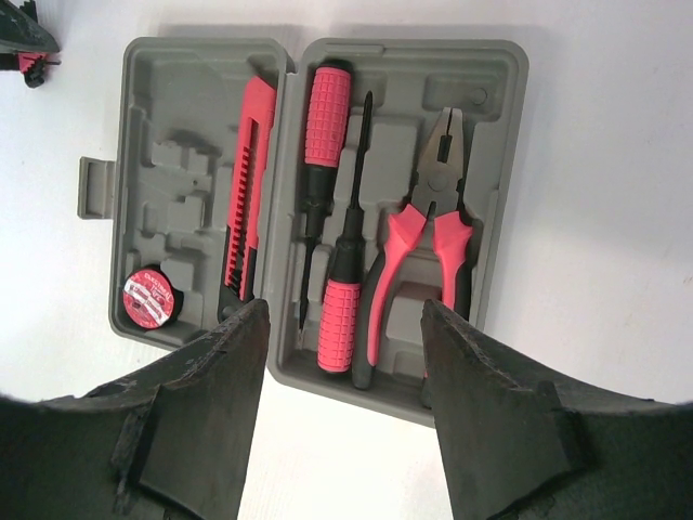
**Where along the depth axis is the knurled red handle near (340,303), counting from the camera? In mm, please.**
Approx. 241 millimetres

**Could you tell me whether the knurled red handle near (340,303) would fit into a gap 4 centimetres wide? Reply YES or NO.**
YES

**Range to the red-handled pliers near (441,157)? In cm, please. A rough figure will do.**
Approx. 22 centimetres

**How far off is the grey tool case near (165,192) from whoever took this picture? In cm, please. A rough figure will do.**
Approx. 29 centimetres

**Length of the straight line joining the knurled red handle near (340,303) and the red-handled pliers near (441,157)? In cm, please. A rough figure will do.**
Approx. 10 centimetres

